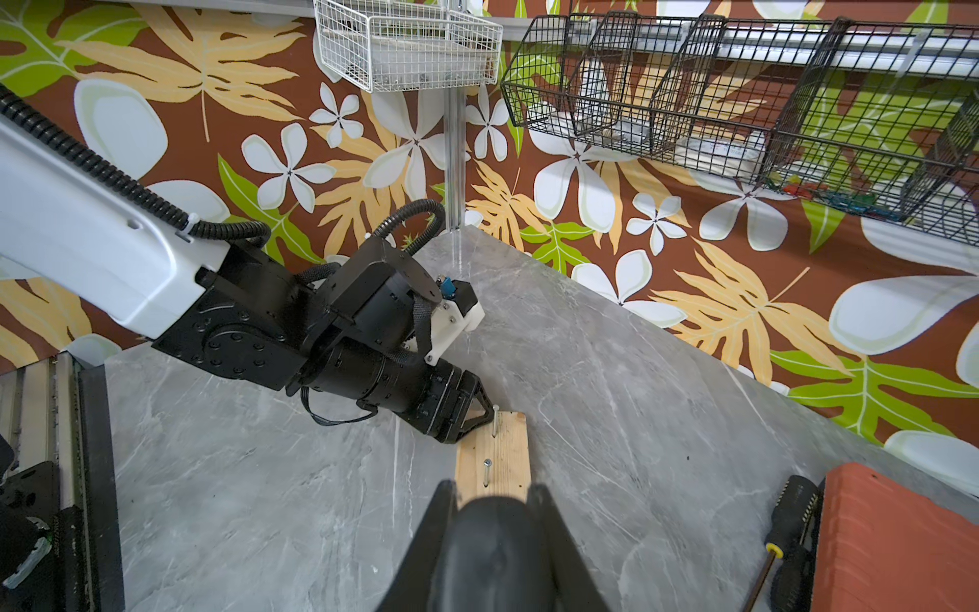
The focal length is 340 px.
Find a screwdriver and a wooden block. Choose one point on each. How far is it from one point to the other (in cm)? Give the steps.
Screwdriver: at (800, 493), depth ≈ 36.3 cm
Wooden block: at (505, 449), depth ≈ 37.3 cm
Gap across the image ≈ 31.6 cm
Depth gap = 37.3 - 36.3 = 1.0 cm
Total distance = √(gap across the image² + depth gap²) = √(31.6² + 1.0²) = 31.6 cm
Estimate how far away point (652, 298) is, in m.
0.625
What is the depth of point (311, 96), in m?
0.578
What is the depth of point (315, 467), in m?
0.390
